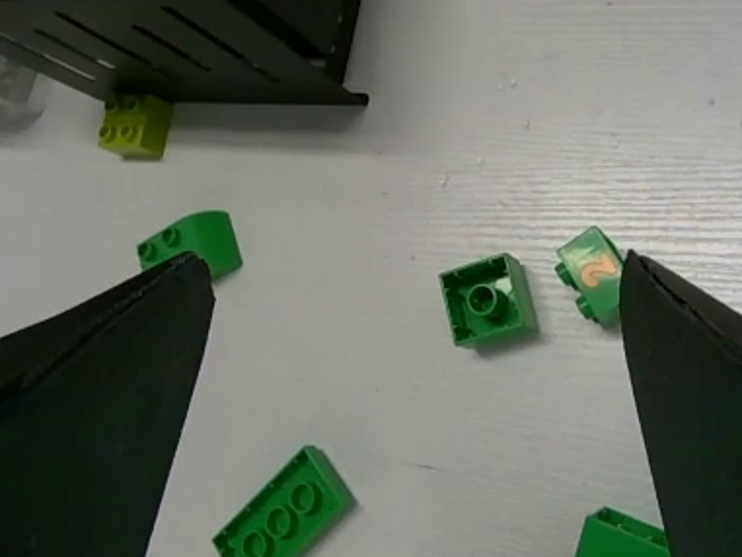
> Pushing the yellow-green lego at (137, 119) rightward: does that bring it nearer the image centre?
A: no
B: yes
B
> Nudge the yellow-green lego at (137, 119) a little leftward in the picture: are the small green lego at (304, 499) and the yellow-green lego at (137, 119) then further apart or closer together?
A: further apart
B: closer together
A
